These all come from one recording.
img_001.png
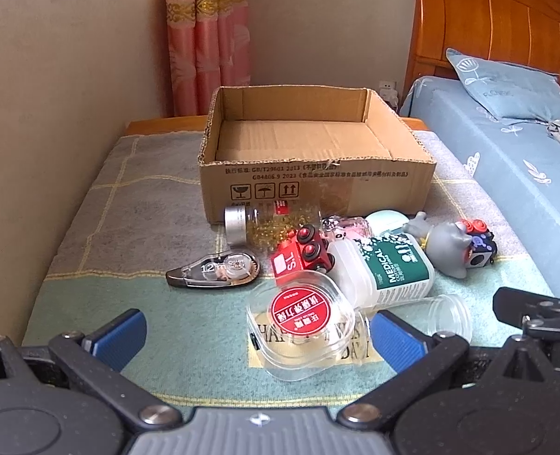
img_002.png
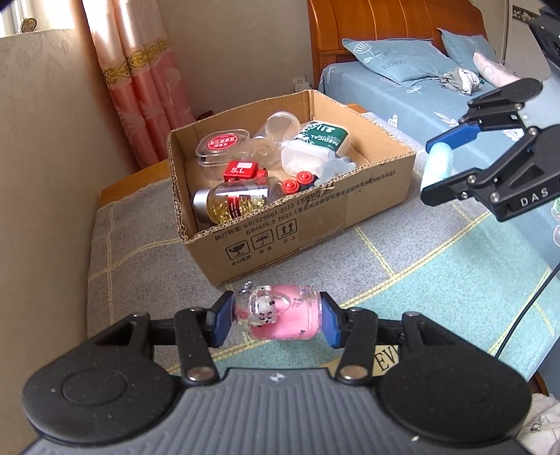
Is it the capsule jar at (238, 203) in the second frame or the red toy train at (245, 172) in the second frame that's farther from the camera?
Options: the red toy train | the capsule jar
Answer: the red toy train
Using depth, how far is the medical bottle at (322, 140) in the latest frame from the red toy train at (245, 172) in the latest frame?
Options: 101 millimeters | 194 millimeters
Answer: 101 millimeters
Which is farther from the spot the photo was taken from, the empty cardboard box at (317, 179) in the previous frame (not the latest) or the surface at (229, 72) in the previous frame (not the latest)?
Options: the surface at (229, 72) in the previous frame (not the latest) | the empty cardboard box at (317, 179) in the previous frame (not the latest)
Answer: the surface at (229, 72) in the previous frame (not the latest)
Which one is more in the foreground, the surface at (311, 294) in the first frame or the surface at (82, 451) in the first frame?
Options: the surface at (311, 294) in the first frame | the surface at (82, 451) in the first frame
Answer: the surface at (82, 451) in the first frame
